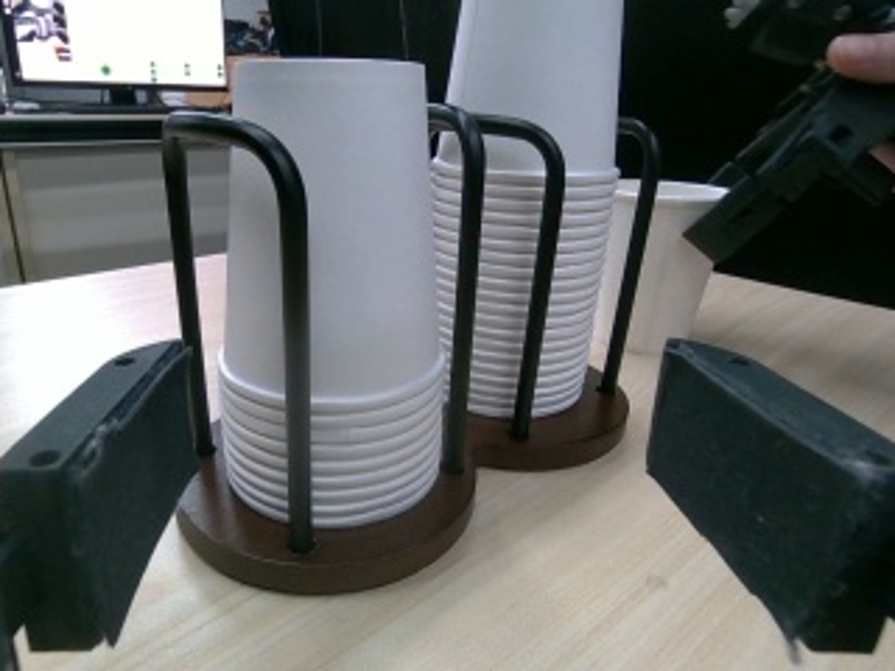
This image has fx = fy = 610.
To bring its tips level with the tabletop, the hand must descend 8.8 centimetres.
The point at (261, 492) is 2.0 centimetres above the tabletop.
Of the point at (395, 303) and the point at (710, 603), the point at (710, 603) is lower.
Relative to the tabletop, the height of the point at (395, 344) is 7.0 centimetres.
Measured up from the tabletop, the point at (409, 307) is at 7.9 centimetres.
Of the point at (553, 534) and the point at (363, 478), the point at (363, 478) is higher.
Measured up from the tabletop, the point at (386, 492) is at 2.2 centimetres.
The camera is 13.8 centimetres above the tabletop.
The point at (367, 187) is 11.4 centimetres above the tabletop.
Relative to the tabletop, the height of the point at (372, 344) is 7.1 centimetres.
